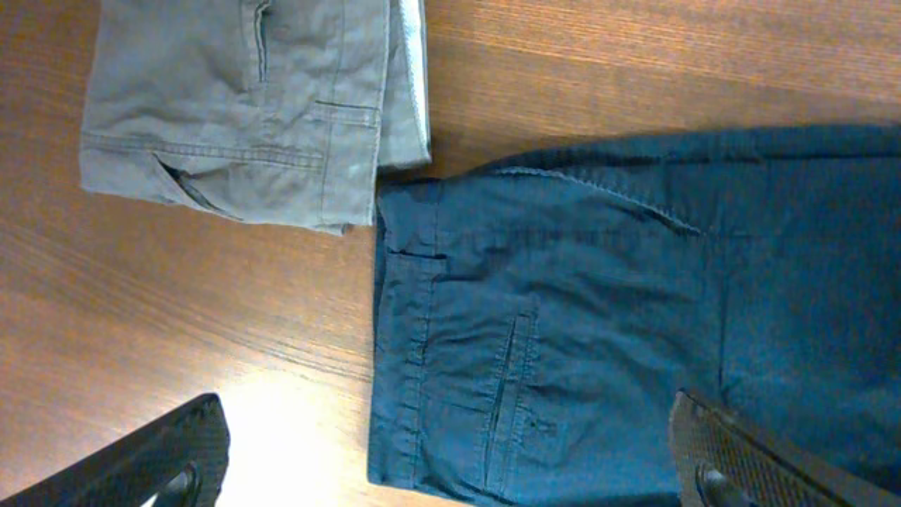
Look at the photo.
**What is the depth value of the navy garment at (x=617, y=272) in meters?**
0.314 metres

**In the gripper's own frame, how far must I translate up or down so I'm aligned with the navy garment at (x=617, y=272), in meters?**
Down: 0.077 metres

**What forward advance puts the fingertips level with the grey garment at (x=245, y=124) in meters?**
0.264 metres

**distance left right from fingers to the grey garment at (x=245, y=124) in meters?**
Left: 0.148 metres

